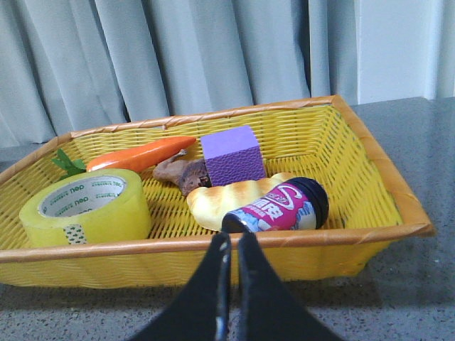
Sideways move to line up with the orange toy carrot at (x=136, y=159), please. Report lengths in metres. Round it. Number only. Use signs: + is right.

-0.12

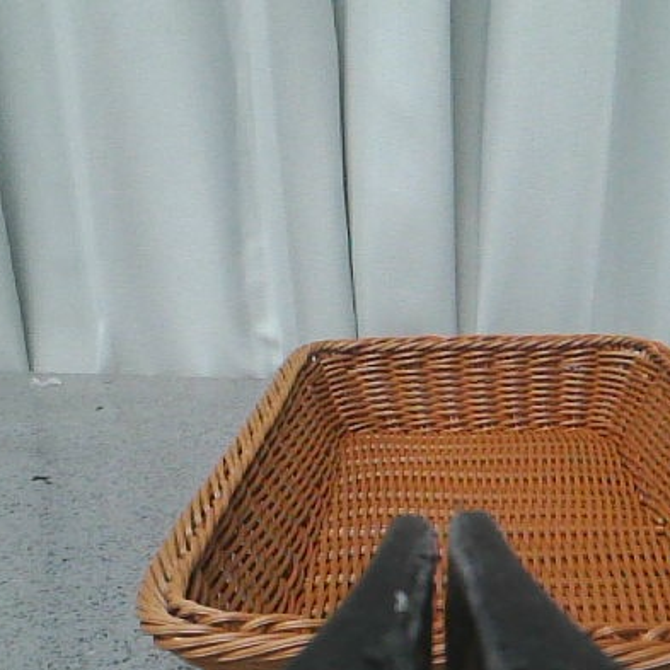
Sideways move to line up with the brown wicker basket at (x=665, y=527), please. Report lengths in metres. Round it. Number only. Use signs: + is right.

0.12

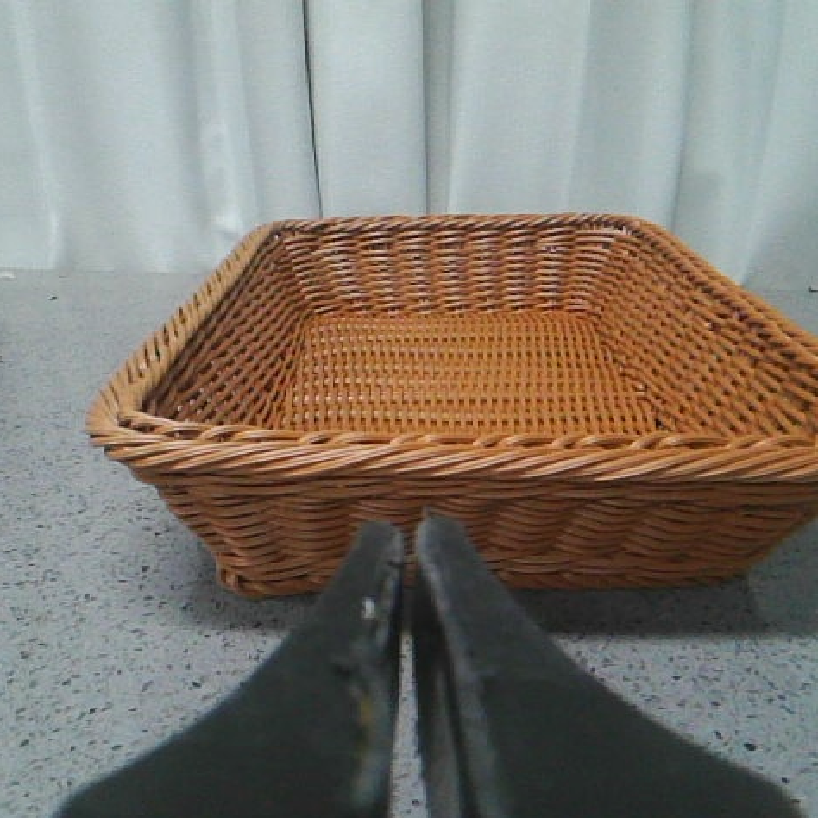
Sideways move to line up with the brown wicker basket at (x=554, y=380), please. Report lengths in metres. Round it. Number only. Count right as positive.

0.08

